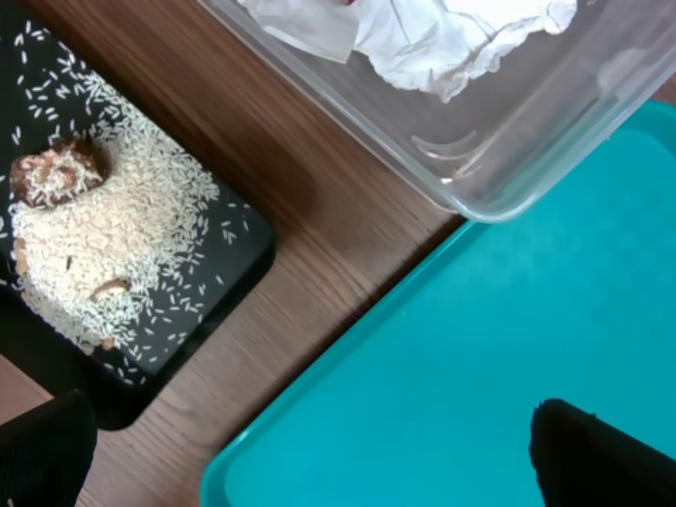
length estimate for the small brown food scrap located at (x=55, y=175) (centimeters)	6
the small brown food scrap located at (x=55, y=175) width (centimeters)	3
